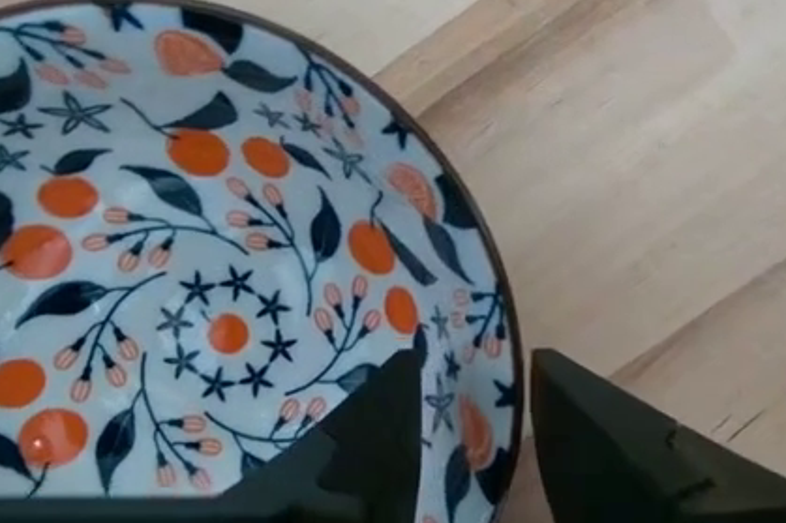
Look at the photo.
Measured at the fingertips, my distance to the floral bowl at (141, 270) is 0.075m.
